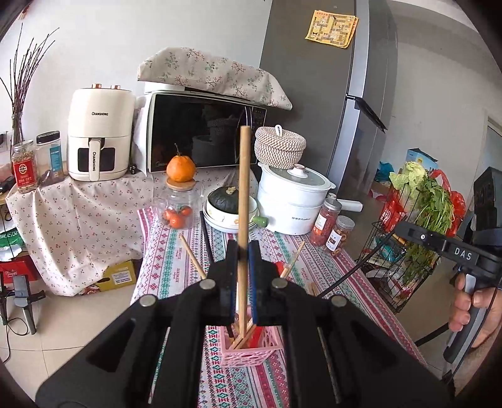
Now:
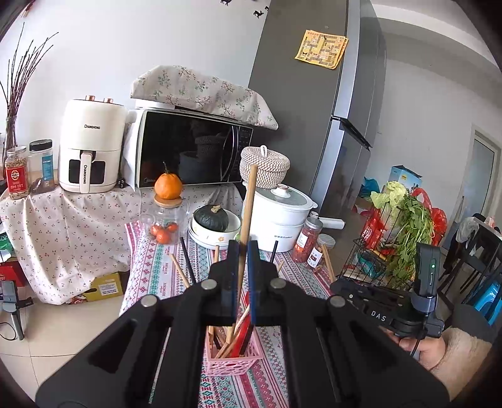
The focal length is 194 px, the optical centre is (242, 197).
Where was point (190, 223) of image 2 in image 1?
[205, 206]
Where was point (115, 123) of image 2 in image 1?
[124, 109]
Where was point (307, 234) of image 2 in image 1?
[326, 216]
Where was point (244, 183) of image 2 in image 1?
[259, 163]
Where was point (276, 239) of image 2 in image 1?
[294, 221]
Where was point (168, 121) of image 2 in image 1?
[178, 105]
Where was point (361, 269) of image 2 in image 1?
[380, 254]
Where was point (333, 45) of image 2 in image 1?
[344, 25]
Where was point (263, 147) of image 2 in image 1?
[277, 127]
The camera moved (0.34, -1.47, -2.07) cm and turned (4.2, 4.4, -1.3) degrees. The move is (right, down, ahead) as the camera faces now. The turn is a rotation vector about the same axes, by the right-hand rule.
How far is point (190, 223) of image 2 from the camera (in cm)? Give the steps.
In image 1: (205, 206)
Lens distortion: small
Without the rotation = (205, 206) rotated by (-4.2, -4.4, 1.3) degrees = (189, 220)
Shift in y = 220 − 223 = -3 px, too small to triangulate
Depth by eye ≈ 57.5 cm
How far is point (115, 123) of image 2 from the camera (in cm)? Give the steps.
In image 1: (124, 109)
Lens distortion: too large to triangulate
Depth by eye ≈ 46.8 cm
